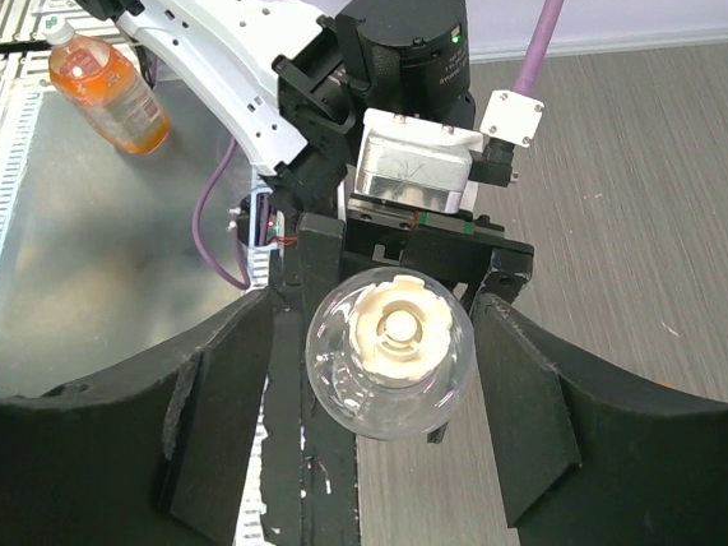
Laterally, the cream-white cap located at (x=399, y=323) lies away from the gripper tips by 0.3 inches right.
